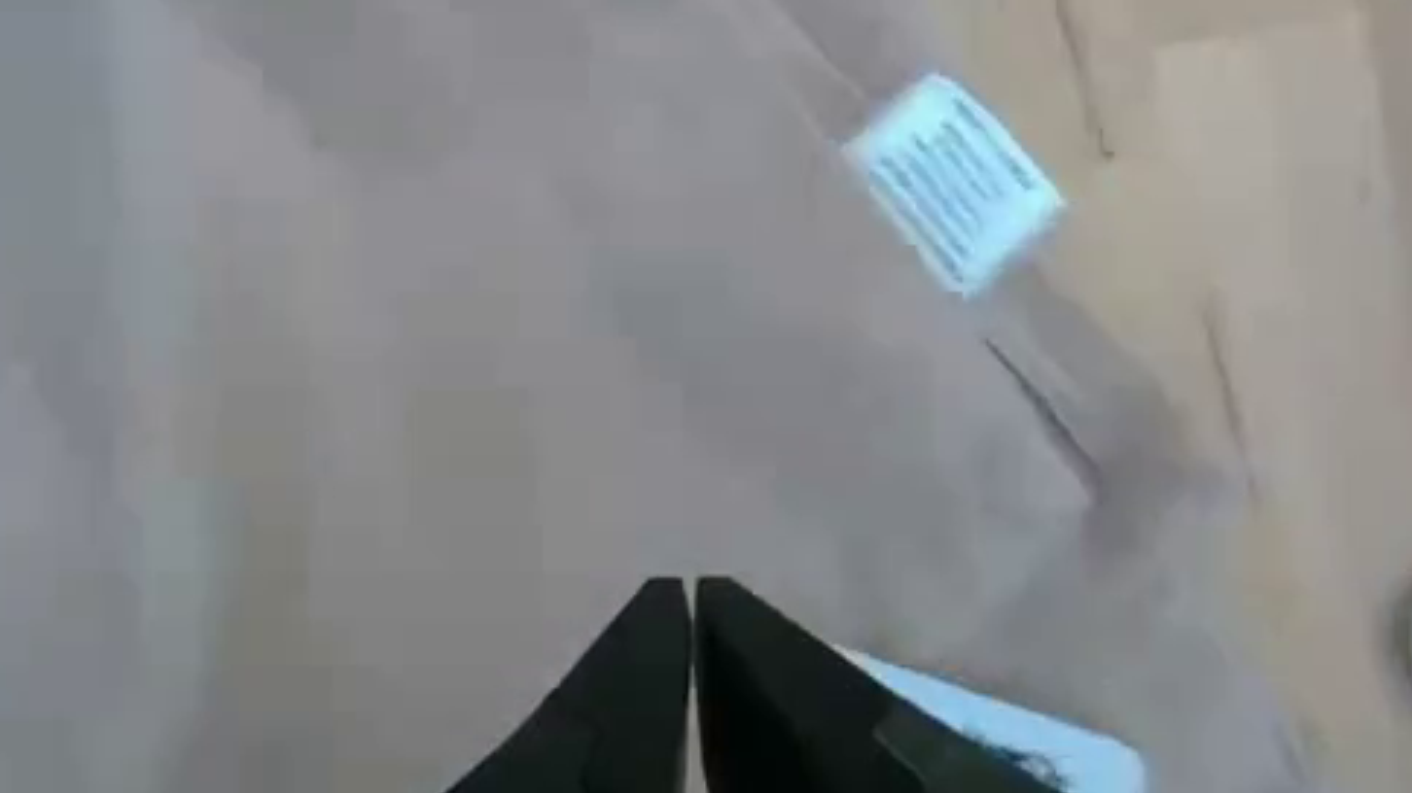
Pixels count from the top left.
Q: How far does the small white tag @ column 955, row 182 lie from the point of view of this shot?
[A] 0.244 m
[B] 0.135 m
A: [B]
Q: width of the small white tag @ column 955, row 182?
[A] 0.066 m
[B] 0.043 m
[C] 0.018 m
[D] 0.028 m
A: [D]
